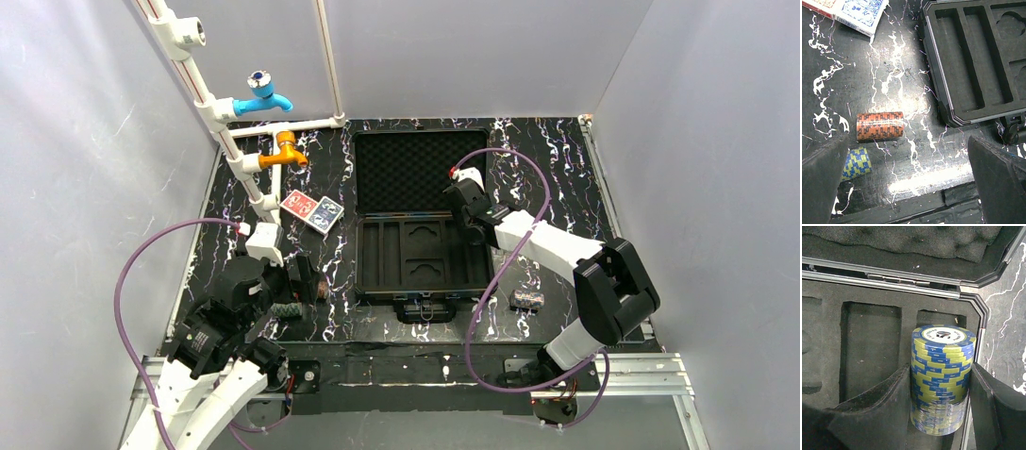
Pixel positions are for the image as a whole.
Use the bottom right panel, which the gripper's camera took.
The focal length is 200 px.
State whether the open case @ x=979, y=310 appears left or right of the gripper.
Right for the open case @ x=979, y=310.
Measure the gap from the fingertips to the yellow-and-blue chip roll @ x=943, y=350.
It measures 3.8cm.
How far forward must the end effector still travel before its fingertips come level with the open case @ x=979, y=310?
4.0cm ahead.
